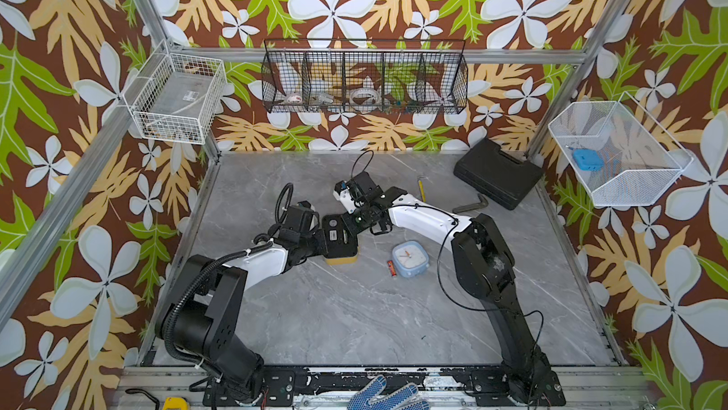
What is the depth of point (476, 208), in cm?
108.0
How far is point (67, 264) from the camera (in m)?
0.615
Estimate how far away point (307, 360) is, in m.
0.798
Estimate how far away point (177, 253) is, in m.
1.023
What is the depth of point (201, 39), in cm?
92.4
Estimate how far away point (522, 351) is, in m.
0.632
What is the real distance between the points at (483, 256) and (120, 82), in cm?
87.5
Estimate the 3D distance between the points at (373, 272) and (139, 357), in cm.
63.9
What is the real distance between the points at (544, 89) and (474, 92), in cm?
22.1
